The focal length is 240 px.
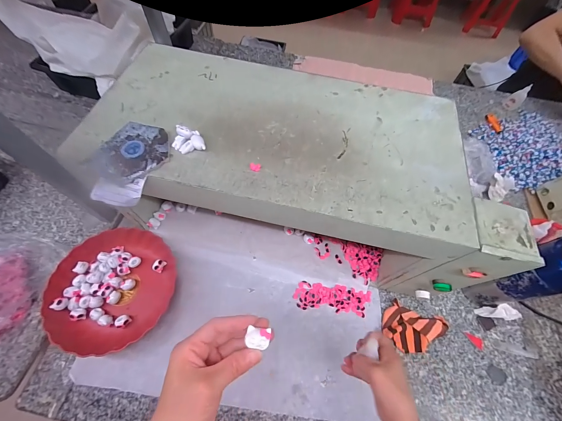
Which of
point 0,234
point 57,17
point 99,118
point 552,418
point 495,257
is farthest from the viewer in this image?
point 57,17

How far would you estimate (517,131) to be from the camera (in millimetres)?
784

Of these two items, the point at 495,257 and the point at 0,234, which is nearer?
the point at 495,257

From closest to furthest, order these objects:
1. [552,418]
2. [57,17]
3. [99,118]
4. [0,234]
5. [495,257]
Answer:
[495,257], [99,118], [552,418], [0,234], [57,17]

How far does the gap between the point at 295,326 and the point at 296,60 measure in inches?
37.00

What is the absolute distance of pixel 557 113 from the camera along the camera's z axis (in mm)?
882

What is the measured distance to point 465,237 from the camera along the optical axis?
0.317 metres

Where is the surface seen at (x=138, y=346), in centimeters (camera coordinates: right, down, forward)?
(-28.5, 27.2, 48.9)

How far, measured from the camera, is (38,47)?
66.4cm

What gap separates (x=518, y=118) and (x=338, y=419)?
1.097m

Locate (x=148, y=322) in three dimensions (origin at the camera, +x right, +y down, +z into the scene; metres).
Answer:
(-0.270, 0.229, 0.501)

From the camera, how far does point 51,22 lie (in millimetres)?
671

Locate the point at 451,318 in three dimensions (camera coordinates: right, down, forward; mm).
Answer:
(380, 242, 545)

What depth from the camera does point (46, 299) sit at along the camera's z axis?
0.484 meters

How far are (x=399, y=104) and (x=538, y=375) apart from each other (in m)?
0.623

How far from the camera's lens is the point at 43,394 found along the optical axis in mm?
448

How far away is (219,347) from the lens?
266 mm

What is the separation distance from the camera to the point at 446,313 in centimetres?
55.1

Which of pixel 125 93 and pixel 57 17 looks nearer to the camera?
pixel 125 93

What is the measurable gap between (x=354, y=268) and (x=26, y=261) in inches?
27.53

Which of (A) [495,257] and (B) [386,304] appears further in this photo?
(B) [386,304]

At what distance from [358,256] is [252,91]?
41.5 centimetres

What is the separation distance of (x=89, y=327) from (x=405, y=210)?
624 mm
